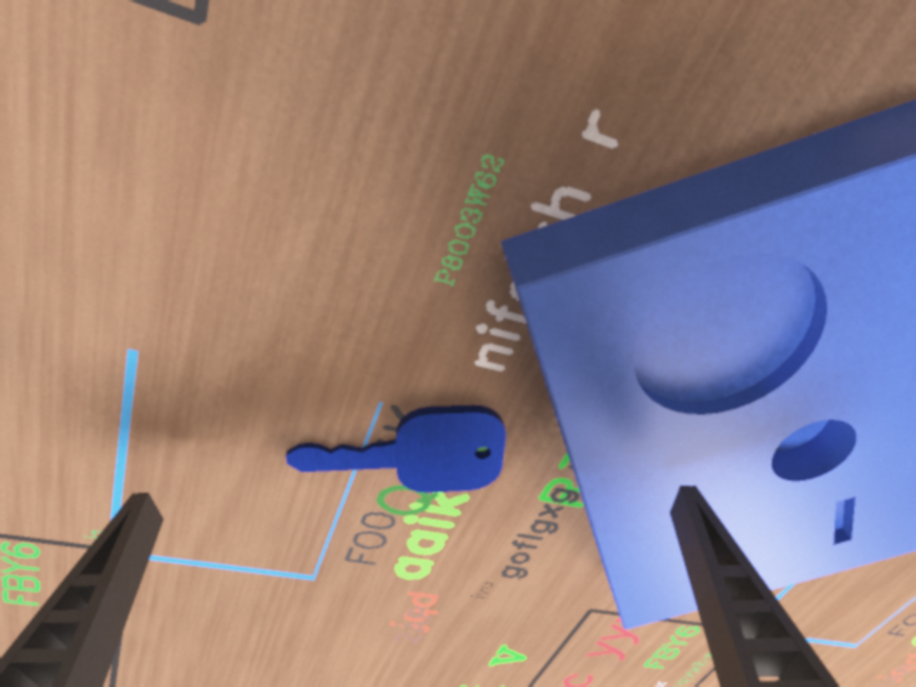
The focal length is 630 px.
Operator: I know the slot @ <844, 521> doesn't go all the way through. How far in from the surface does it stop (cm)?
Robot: 0.4
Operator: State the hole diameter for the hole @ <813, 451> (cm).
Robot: 1.9
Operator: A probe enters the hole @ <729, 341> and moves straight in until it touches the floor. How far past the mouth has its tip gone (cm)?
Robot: 0.4
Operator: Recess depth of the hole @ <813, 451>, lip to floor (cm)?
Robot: 1.0
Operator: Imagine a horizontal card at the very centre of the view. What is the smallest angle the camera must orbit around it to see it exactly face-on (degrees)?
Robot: 36
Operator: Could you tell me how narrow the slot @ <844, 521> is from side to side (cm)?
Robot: 0.5
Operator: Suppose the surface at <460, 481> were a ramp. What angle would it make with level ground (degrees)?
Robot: 0
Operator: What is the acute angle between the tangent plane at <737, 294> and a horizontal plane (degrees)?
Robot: 0
